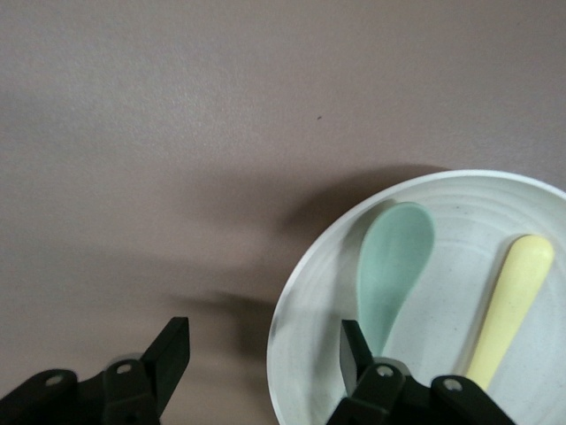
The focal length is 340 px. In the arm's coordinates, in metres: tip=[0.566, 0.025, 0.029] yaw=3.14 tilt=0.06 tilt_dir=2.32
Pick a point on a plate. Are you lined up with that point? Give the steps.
Plate: pixel (305, 292)
Spot straight below the gripper: (265, 316)
Error right in the picture ≈ 0.023 m
Error up in the picture ≈ 0.015 m
Picture right, in the arm's axes = (cos(yaw), sin(yaw)) = (cos(3.14), sin(3.14)) = (-1.000, 0.002)
Picture up, in the arm's axes = (-sin(yaw), cos(yaw)) = (-0.002, -1.000)
Move = error right × picture right + error up × picture up = 0.023 × (-1.000, 0.002) + 0.015 × (-0.002, -1.000) = (-0.023, -0.015) m
New position = tip + move = (0.566, 0.025) + (-0.023, -0.015) = (0.543, 0.010) m
Length of the move = √((-0.023)² + (-0.015)²) = 0.027 m
Lined up (within 0.02 m)? 0.027 ≥ 0.02, so no
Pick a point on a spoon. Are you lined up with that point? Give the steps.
Spoon: pixel (393, 266)
Spot straight below the gripper: (265, 316)
Error right in the picture ≈ 0.070 m
Error up in the picture ≈ 0.031 m
Picture right, in the arm's axes = (cos(yaw), sin(yaw)) = (cos(3.14), sin(3.14)) = (-1.000, 0.002)
Picture up, in the arm's axes = (-sin(yaw), cos(yaw)) = (-0.002, -1.000)
Move = error right × picture right + error up × picture up = 0.070 × (-1.000, 0.002) + 0.031 × (-0.002, -1.000) = (-0.070, -0.031) m
New position = tip + move = (0.566, 0.025) + (-0.070, -0.031) = (0.496, -0.006) m
Length of the move = √((-0.070)² + (-0.031)²) = 0.077 m
Lined up (within 0.02 m)? 0.077 ≥ 0.02, so no
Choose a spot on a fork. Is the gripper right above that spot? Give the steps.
Fork: pixel (514, 301)
Spot straight below the gripper: (265, 316)
Error right in the picture ≈ 0.140 m
Error up in the picture ≈ 0.007 m
Picture right, in the arm's axes = (cos(yaw), sin(yaw)) = (cos(3.14), sin(3.14)) = (-1.000, 0.002)
Picture up, in the arm's axes = (-sin(yaw), cos(yaw)) = (-0.002, -1.000)
Move = error right × picture right + error up × picture up = 0.140 × (-1.000, 0.002) + 0.007 × (-0.002, -1.000) = (-0.140, -0.007) m
New position = tip + move = (0.566, 0.025) + (-0.140, -0.007) = (0.426, 0.018) m
Length of the move = √((-0.140)² + (-0.007)²) = 0.140 m
Lined up (within 0.02 m)? 0.140 ≥ 0.02, so no
